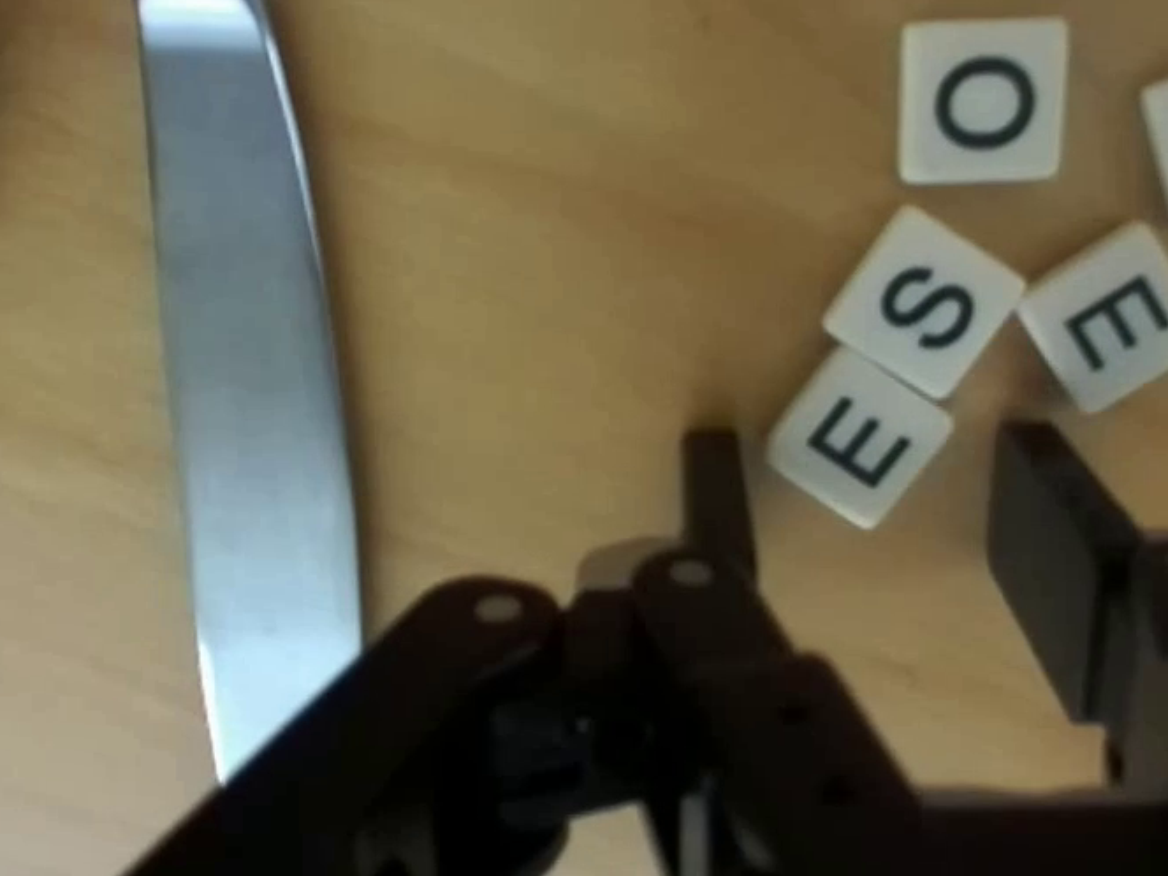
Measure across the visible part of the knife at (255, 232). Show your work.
Actual size ≈ 1.9 cm
Edges: (156, 244), (314, 226)
Size in pixels = √((314 − 156)² + (244 − 226)²) = 159 px
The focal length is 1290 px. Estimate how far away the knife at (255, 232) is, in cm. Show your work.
Depth = focal length × actual size ÷ size in pixels = 1290 × 1.9 ÷ 159 = 15.4 cm
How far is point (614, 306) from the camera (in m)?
0.160
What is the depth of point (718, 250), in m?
0.157
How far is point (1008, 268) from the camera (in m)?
0.158
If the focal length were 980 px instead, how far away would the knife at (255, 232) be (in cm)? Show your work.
Depth = focal length × actual size ÷ size in pixels = 980 × 1.9 ÷ 159 = 11.7 cm
